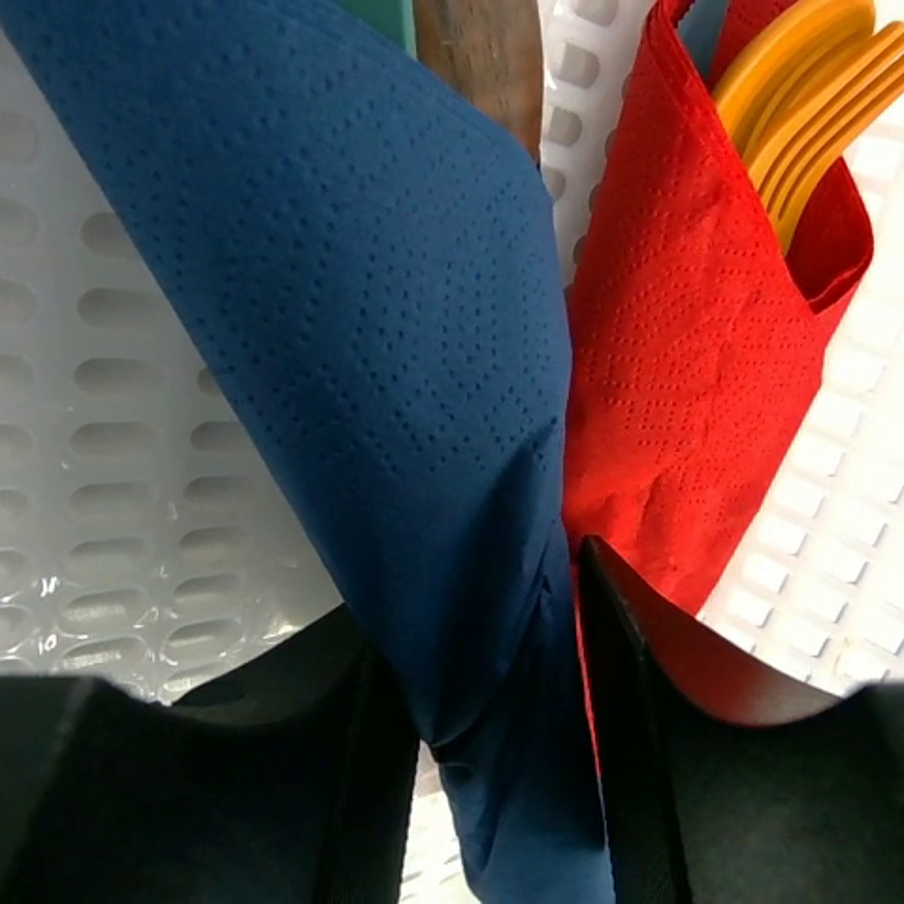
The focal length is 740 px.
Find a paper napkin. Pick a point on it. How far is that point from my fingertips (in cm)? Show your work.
Where the fingertips would meet: at (501, 547), depth: about 14.9 cm
Paper napkin: at (349, 321), depth: about 7.5 cm
Ahead = object depth - fingertip depth = 7.5 - 14.9 = -7.4 cm
Right of the fingertips: about -1.4 cm
Down from the fingertips: about -3.2 cm
Distance = sqrt(ahead^2 + right^2 + down^2) = sqrt((-7.4)^2 + (-1.4)^2 + (-3.2)^2) = 8.2 cm
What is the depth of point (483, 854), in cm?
11.7
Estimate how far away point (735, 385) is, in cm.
14.0
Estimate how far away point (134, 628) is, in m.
0.116
